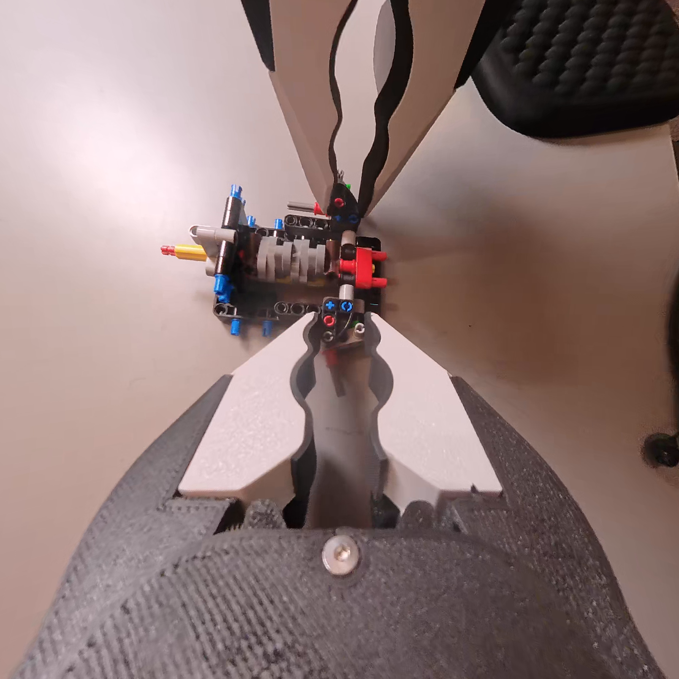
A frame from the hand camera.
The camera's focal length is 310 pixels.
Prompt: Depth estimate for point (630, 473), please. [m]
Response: It's 0.169m away.

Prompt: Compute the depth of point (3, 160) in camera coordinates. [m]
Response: Approximately 0.180m.

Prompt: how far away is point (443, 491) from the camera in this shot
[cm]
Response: Approximately 6.2cm.

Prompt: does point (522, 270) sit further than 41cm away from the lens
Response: Nope

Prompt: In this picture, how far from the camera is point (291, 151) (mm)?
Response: 202mm, roughly.

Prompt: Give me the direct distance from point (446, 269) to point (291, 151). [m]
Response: It comes to 0.126m.

